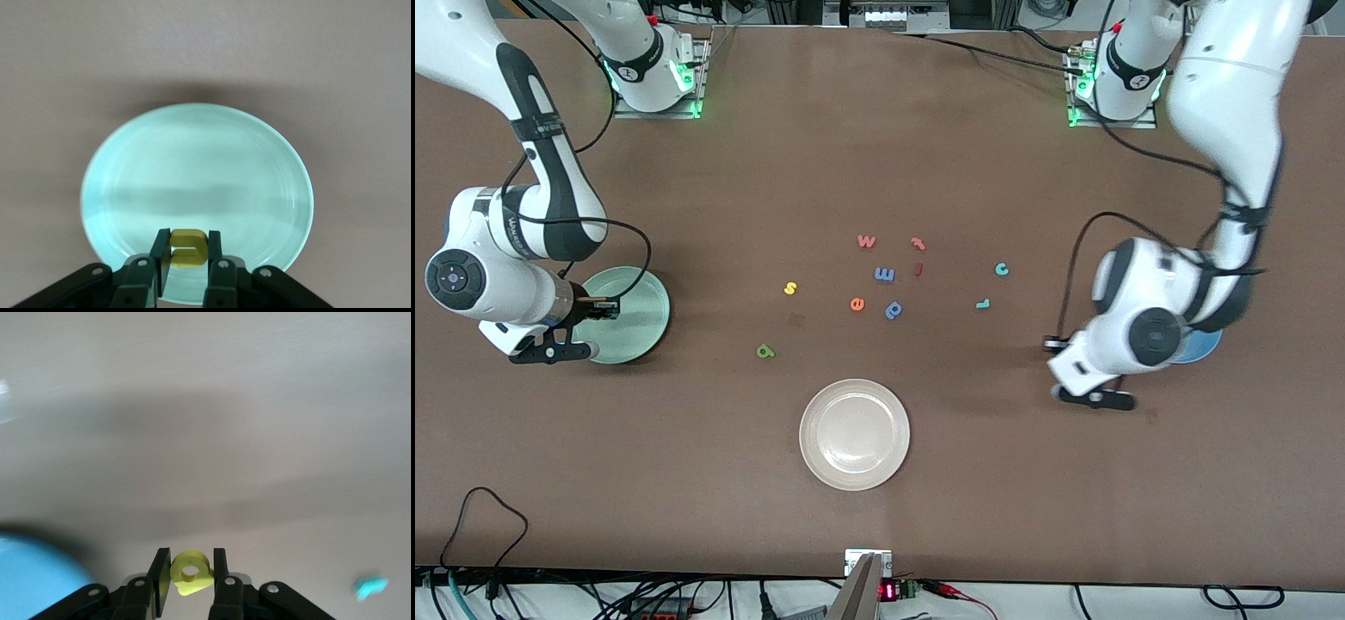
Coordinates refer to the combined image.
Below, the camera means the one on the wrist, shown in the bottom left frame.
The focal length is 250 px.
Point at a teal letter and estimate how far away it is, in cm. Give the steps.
Position in the image: (371, 586)
Edge pixels: (354, 592), (384, 577)
Size in the image = √((384 − 354)² + (592 − 577)²) = 34 px
Physical size ≈ 3.4 cm
Depth = focal length × physical size / size in the image = 250 × 3.4 / 34 = 25.0 cm
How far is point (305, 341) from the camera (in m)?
0.180
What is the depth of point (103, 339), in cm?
17.9
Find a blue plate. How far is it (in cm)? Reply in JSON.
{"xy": [32, 574], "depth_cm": 24.4}
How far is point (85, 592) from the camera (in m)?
0.107
